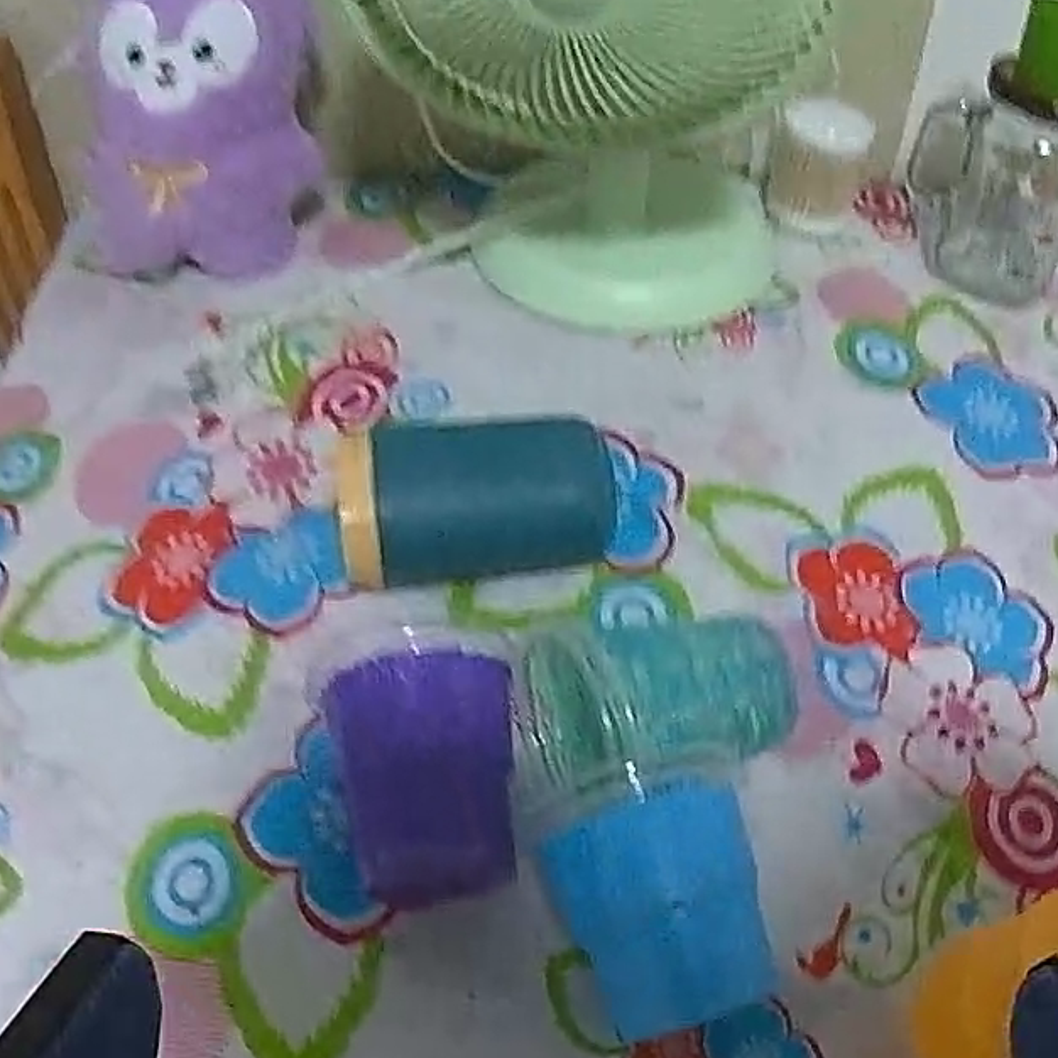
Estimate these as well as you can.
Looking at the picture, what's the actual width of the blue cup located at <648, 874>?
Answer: I'd put it at 2.4 in.
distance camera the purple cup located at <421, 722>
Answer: The purple cup located at <421, 722> sits about 12.8 in away.
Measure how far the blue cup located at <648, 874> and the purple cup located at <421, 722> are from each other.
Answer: I get 3.4 in.
